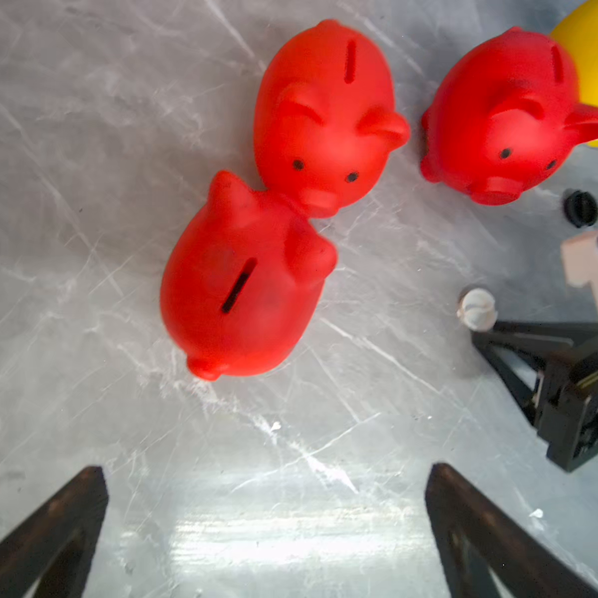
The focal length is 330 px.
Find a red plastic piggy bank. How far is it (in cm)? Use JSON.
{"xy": [251, 264], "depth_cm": 18.5}
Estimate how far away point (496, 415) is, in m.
0.303
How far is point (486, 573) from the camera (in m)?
0.081
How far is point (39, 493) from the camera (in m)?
0.242
